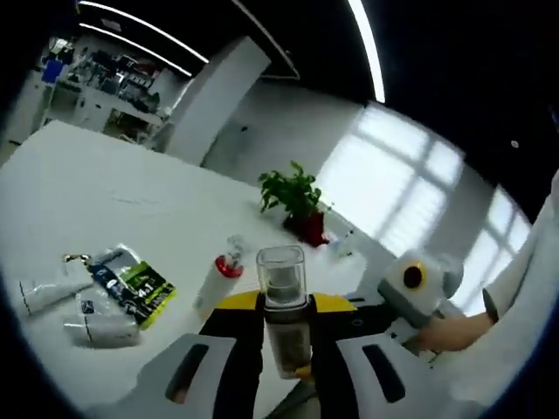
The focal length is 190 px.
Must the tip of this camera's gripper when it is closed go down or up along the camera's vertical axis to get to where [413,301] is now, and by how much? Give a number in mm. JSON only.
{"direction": "down", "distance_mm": 42}

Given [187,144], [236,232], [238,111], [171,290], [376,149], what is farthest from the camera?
[238,111]

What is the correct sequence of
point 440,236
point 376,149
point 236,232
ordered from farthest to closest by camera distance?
point 376,149 → point 440,236 → point 236,232

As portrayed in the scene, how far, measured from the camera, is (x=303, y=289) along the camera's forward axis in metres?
0.102

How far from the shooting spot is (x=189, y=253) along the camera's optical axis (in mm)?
403

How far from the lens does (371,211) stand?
2223mm

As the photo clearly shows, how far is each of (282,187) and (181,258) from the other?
0.712 metres

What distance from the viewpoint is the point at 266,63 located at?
2.455 metres

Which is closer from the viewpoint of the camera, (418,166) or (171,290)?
(171,290)

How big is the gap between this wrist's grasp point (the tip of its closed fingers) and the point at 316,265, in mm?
747

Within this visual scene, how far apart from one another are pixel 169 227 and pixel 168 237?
0.166ft

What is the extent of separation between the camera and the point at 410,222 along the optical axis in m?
1.953

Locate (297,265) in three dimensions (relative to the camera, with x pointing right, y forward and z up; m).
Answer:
(0.008, 0.098, -0.031)

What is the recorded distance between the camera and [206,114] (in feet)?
8.033

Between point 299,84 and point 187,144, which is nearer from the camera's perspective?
point 187,144

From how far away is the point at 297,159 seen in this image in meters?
2.769

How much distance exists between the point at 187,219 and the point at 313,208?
689 millimetres

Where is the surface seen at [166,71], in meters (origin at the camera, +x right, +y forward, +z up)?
(-3.404, 3.419, 4.021)

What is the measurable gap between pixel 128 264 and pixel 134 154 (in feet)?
2.284

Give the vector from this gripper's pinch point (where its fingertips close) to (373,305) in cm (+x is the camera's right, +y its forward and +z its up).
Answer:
(9.9, 3.8, -5.3)

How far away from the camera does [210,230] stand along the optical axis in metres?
0.566

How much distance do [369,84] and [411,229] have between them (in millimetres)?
2217

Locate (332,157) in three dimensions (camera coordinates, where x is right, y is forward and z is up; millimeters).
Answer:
(705, 2540, 747)

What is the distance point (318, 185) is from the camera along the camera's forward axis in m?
2.595

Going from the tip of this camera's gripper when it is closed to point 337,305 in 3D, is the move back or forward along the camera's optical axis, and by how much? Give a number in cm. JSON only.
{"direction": "back", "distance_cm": 3.7}

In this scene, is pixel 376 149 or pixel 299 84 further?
pixel 299 84

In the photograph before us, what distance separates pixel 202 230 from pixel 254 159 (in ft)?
9.028
